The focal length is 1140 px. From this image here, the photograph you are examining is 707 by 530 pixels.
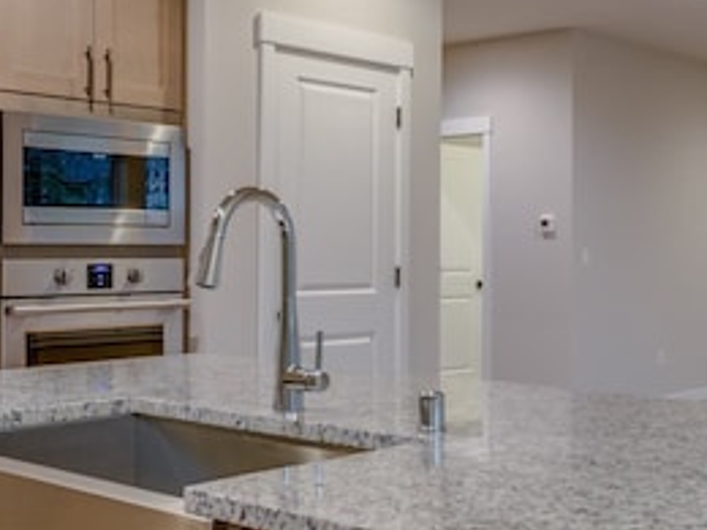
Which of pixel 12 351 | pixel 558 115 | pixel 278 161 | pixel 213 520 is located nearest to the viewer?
pixel 213 520

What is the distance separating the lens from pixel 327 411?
186 centimetres

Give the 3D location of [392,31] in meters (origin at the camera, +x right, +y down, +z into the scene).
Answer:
(0.17, -1.00, 4.91)

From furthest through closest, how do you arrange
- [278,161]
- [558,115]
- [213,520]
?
[558,115]
[278,161]
[213,520]

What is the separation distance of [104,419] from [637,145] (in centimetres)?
628

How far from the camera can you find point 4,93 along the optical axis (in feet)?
12.3

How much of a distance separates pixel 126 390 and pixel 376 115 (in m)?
2.82

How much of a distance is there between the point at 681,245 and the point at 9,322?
5.71 m

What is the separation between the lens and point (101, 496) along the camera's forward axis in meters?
1.39

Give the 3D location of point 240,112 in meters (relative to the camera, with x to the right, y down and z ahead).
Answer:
(-0.42, -0.57, 4.29)

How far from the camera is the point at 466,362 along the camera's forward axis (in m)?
8.45

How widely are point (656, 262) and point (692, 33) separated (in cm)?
159

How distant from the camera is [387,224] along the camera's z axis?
191 inches

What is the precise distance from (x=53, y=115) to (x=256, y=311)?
105 centimetres

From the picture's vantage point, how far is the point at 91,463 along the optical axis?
208 centimetres

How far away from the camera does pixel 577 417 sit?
1.83 m

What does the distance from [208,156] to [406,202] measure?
106cm

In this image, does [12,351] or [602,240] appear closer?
[12,351]

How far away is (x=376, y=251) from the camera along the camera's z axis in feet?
15.7

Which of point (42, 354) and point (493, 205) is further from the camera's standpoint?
point (493, 205)

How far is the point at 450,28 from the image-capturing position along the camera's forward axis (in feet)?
24.0

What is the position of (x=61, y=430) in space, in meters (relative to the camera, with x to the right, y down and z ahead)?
(-0.52, 0.29, 2.03)

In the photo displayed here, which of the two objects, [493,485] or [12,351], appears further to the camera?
[12,351]
